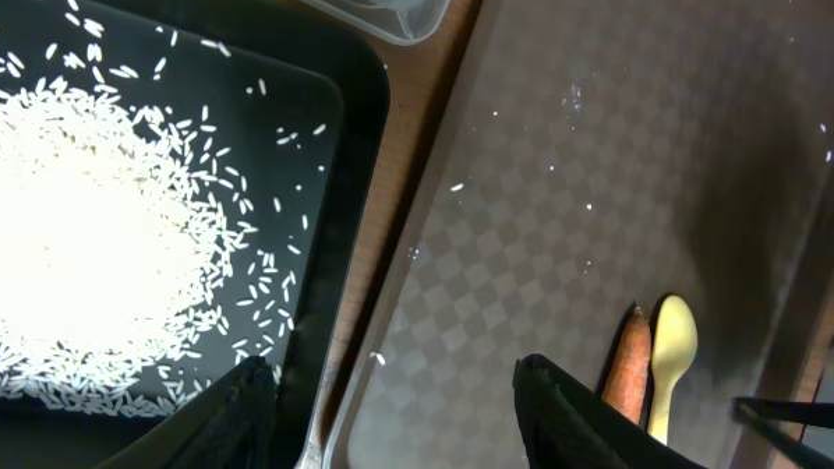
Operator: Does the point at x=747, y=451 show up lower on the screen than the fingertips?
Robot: Yes.
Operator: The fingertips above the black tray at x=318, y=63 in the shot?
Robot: No.
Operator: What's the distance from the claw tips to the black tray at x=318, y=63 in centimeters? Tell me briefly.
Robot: Roughly 14.7 cm.
